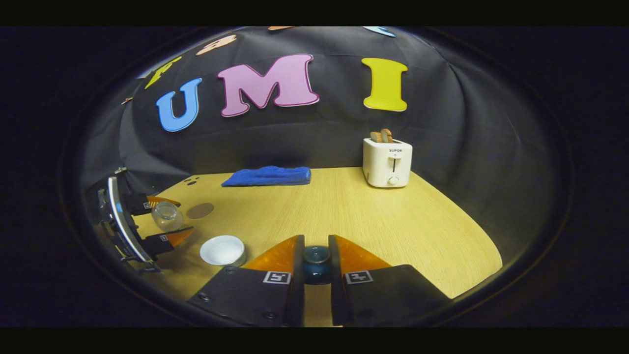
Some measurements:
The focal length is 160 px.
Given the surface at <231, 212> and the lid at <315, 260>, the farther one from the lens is the surface at <231, 212>.
